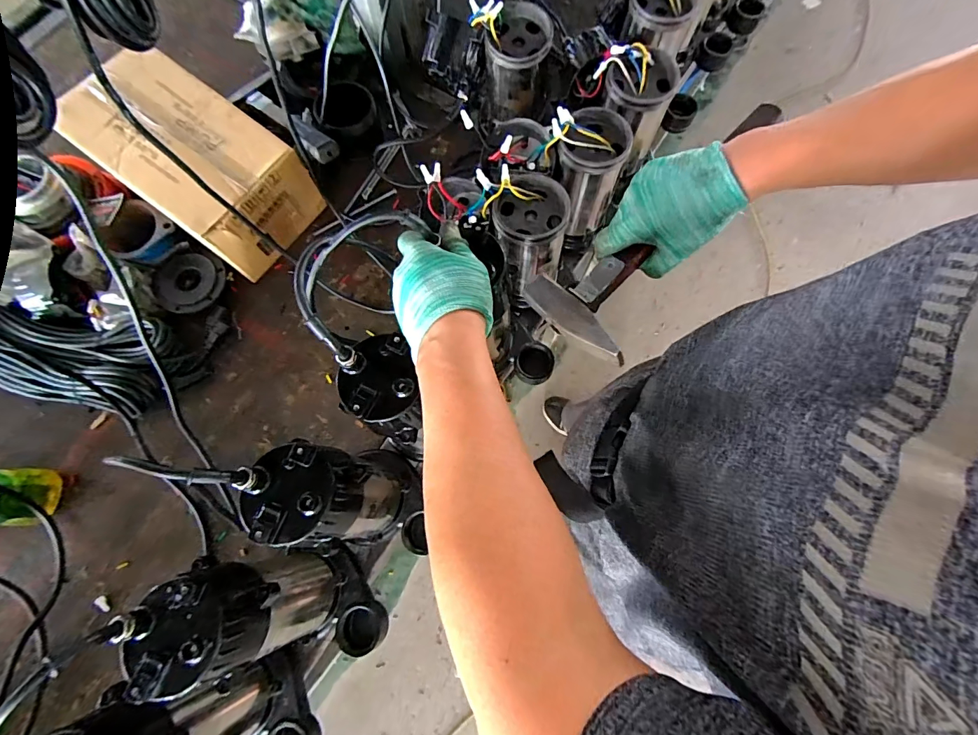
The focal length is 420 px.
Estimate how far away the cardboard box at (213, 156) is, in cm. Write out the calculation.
Opposite edges: (89, 75), (300, 236)
Actual size: about 40.2 cm
Size in pixels = sqrt((300 - 89)^2 + (236 - 75)^2) = 265 px
Distance = focal length * actual size / size in pixels = 420 * 40.2 / 265 = 63.7 cm
